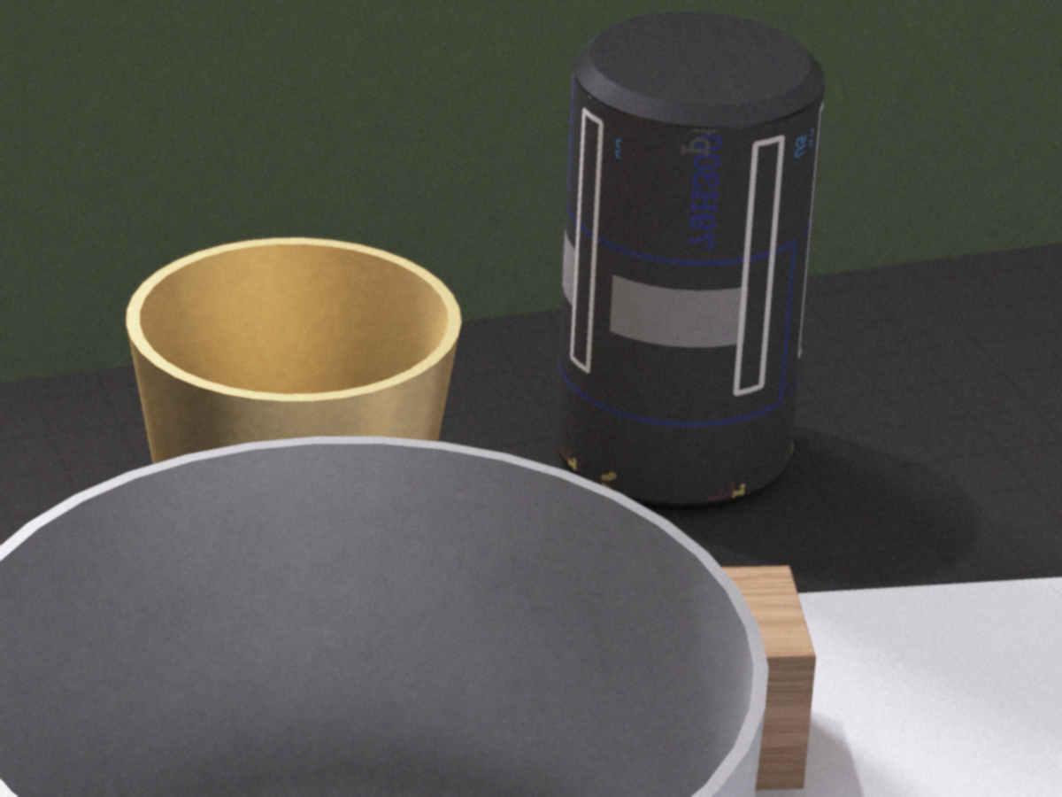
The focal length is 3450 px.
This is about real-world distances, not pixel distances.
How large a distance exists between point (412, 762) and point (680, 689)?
8.7 centimetres

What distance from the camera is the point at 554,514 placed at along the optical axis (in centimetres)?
77.6

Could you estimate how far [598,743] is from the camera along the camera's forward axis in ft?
2.604

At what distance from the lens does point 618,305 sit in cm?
90.9

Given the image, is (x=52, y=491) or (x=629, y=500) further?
(x=52, y=491)

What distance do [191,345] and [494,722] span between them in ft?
0.443

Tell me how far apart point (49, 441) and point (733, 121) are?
218 mm

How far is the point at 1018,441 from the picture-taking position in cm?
97.8

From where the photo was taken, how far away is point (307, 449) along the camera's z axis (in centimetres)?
77.9

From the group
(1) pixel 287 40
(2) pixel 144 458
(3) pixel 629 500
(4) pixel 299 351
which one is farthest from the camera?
(1) pixel 287 40

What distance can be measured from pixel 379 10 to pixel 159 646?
0.496 meters

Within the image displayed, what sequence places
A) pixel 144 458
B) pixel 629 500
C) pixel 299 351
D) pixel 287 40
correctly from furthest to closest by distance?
pixel 287 40, pixel 144 458, pixel 299 351, pixel 629 500

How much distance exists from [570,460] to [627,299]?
61mm

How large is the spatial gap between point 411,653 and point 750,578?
89mm

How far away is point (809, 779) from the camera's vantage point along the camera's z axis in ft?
2.741

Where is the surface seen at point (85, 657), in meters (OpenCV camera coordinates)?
(-0.100, 0.058, 0.773)

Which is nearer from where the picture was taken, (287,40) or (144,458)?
(144,458)

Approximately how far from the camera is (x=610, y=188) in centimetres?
89.5

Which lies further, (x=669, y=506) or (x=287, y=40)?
(x=287, y=40)

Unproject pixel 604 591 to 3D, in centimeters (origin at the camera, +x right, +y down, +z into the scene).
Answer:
(1.7, 4.3, 77.5)

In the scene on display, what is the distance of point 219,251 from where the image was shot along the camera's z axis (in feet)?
2.866

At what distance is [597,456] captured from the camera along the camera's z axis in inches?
36.83

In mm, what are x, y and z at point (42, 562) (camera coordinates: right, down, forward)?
(-106, 36, 749)
